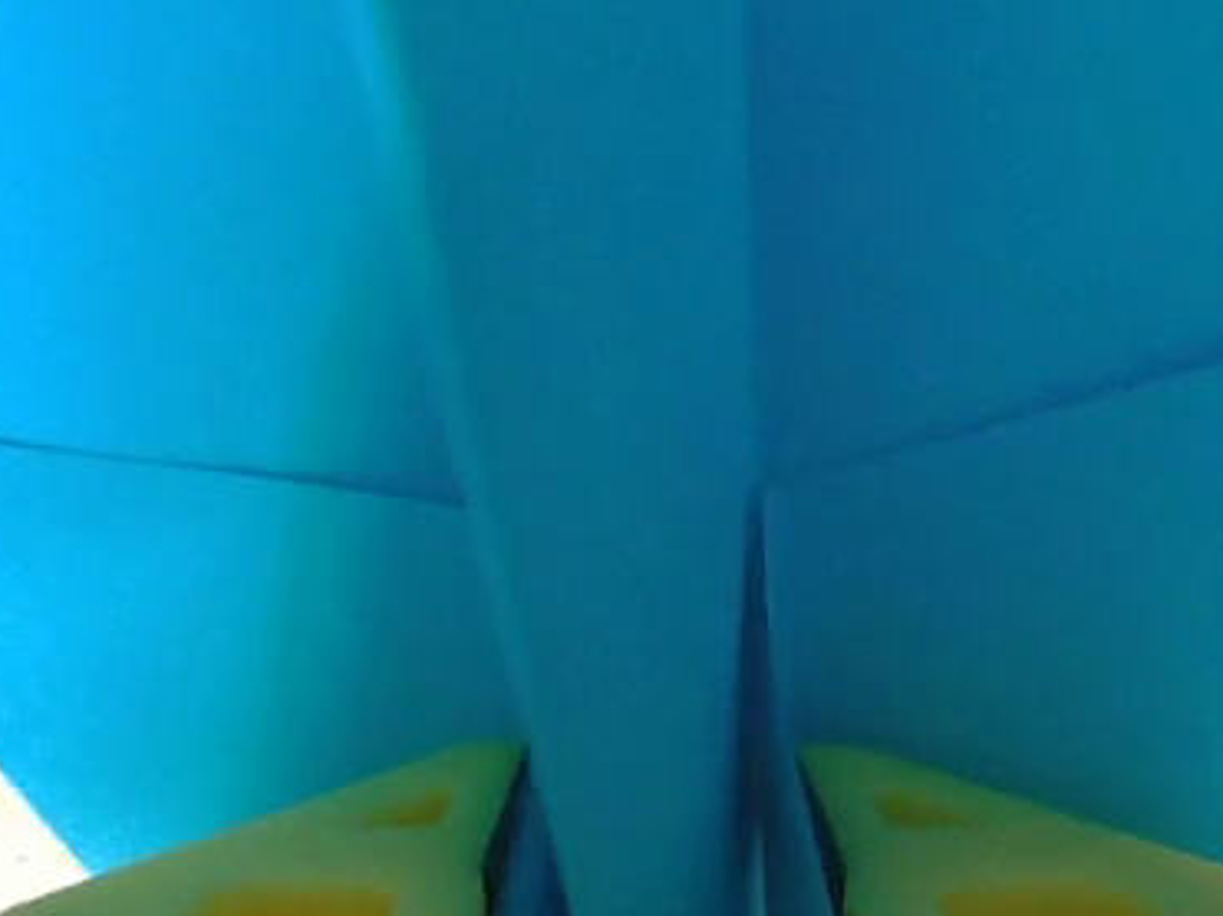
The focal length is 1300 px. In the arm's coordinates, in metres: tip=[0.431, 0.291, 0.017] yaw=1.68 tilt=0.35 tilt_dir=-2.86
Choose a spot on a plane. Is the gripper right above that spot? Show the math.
Plane: pixel (967, 18)
Spot straight below the gripper: (660, 805)
Gap right in the picture ≈ 0.021 m
Gap up in the picture ≈ 0.055 m
Picture right, in the arm's axes = (cos(yaw), sin(yaw)) = (cos(1.68), sin(1.68)) = (-0.109, 0.994)
Picture up, in the arm's axes = (-sin(yaw), cos(yaw)) = (-0.994, -0.109)
Move = gap right × picture right + gap up × picture up = 0.021 × (-0.109, 0.994) + 0.055 × (-0.994, -0.109) = (-0.057, 0.015) m
New position = tip + move = (0.431, 0.291) + (-0.057, 0.015) = (0.374, 0.306) m
Length of the move = √((-0.057)² + 0.015²) = 0.059 m
Lined up (within 0.02 m)? 0.059 ≥ 0.02, so no
